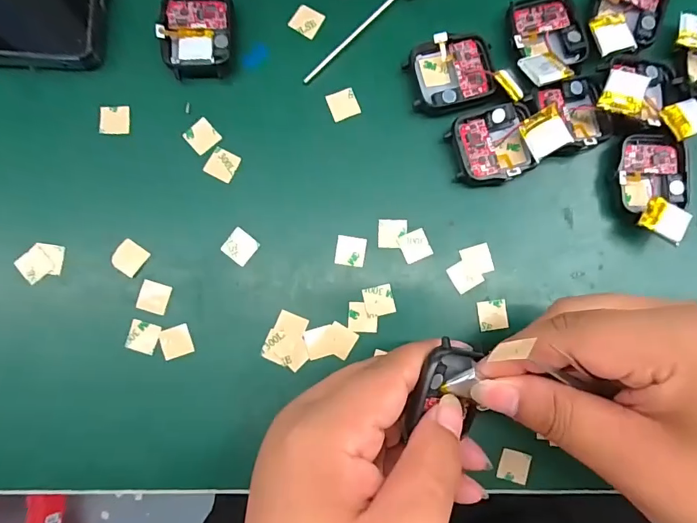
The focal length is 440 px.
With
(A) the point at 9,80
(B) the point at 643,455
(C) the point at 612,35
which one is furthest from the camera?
(A) the point at 9,80

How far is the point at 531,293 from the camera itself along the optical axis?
0.745ft

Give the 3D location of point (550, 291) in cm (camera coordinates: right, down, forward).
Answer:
(10.8, 1.6, 22.7)

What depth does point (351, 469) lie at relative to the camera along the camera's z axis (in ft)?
0.50

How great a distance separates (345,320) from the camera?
228 mm

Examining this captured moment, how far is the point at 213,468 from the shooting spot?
227mm

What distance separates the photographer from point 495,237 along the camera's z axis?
23.1 centimetres

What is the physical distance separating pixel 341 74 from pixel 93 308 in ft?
0.59

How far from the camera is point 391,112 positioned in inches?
9.40

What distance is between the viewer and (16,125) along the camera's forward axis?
247mm

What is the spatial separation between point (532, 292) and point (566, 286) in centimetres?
1.8

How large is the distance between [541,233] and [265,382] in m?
0.17

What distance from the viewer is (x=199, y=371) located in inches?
9.07

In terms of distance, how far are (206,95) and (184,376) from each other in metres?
0.15

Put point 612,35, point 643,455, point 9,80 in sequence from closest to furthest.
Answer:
point 643,455
point 612,35
point 9,80

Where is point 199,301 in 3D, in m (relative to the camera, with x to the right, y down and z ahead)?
(-0.077, 0.021, 0.232)

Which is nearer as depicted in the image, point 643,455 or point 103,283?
point 643,455

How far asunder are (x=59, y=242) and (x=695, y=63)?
35.9cm

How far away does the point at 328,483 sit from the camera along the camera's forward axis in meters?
0.15

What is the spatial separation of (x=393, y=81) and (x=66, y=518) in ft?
3.28

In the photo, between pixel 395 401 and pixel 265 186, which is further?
pixel 265 186

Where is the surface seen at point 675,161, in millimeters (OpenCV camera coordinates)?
(173, -52, 224)
